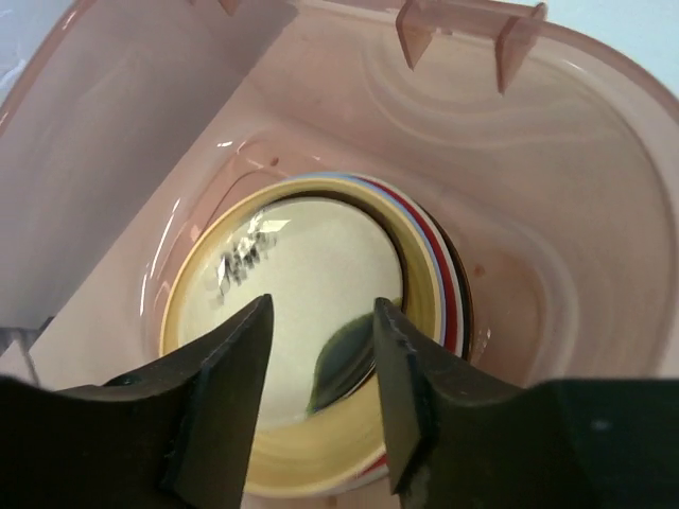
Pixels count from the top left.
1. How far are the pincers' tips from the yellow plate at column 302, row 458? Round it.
14 cm
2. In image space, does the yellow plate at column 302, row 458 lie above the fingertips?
no
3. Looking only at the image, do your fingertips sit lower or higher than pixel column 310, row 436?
higher
